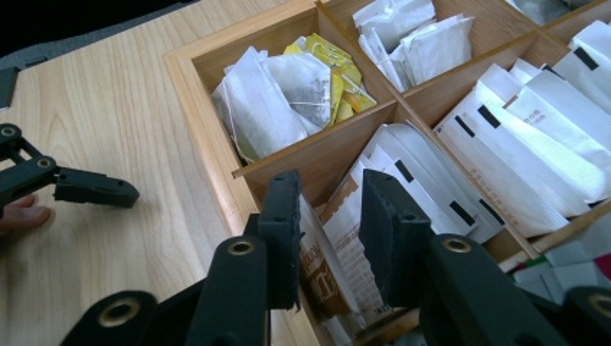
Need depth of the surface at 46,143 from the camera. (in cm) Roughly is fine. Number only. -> 23
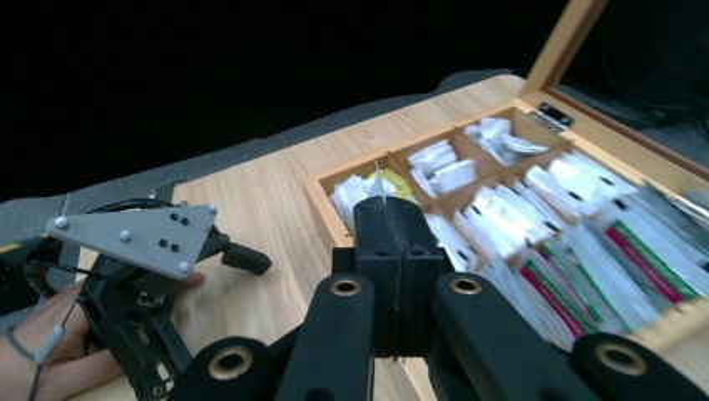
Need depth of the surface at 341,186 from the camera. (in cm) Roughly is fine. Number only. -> 30
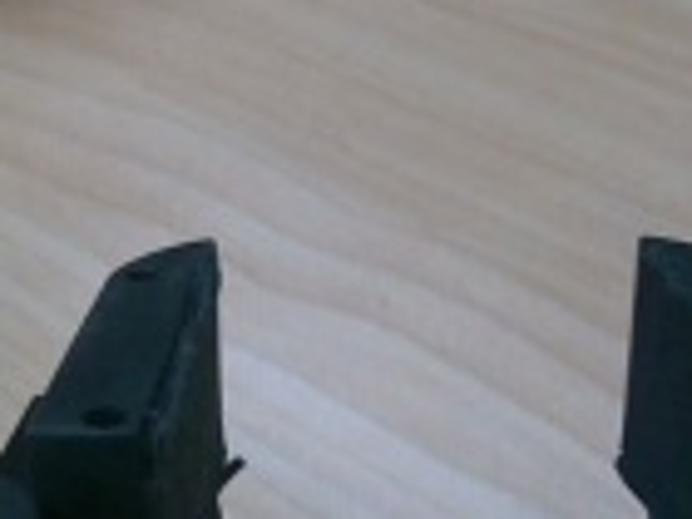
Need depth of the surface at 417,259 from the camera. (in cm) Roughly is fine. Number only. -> 22
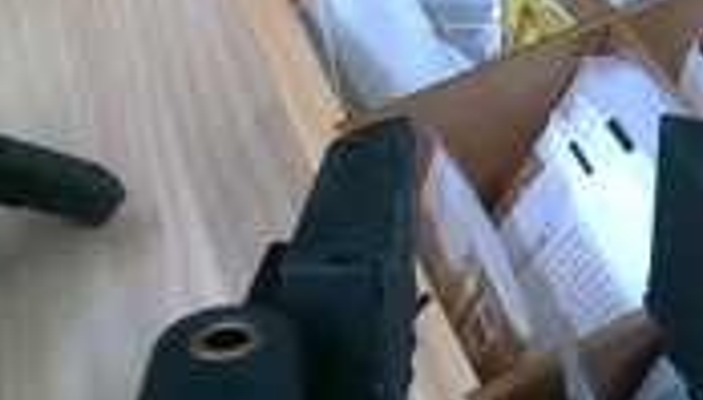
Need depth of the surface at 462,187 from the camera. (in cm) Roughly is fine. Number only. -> 19
